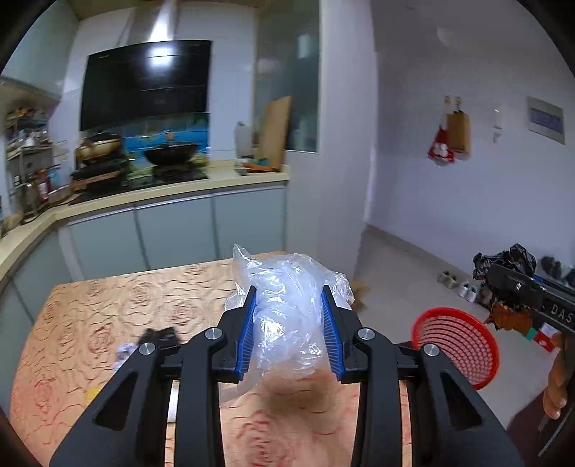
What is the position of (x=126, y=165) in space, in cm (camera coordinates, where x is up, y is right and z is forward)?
(46.7, -102.0, 107.8)

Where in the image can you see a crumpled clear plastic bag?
[284,305]

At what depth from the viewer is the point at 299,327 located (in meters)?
0.098

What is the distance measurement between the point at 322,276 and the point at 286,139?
3.482 feet

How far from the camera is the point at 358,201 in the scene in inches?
40.85

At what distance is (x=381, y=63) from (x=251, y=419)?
2720 mm

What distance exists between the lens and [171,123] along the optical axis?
1135 mm

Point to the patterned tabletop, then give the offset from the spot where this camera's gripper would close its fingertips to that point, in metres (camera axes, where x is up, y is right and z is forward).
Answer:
(108, 313), offset (-0.106, -0.340, 0.170)

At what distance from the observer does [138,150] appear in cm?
109.0

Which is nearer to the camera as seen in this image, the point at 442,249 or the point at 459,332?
the point at 459,332

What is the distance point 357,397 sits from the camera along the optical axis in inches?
8.44

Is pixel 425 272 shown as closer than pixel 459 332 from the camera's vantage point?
No

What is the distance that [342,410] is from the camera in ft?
0.655

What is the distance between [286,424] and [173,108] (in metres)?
1.467

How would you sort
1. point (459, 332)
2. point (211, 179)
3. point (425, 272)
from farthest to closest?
point (425, 272) → point (211, 179) → point (459, 332)

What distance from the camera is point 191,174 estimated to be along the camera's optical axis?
1.048 metres

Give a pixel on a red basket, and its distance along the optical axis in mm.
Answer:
(456, 345), 339 mm

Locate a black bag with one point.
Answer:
[510, 259]

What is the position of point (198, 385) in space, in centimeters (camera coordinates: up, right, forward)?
(-4.2, -2.5, 5.0)

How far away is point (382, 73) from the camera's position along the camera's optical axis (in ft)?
5.516

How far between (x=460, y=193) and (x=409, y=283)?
2.955 ft
